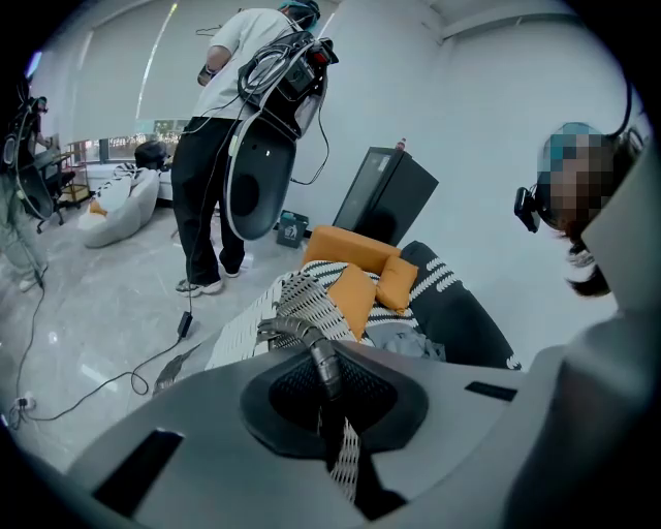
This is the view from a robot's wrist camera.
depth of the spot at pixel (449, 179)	73 centimetres
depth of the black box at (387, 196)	83 centimetres
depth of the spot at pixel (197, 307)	68 centimetres
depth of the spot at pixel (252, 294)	89 centimetres
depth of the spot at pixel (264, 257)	117 centimetres
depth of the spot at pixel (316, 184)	127 centimetres
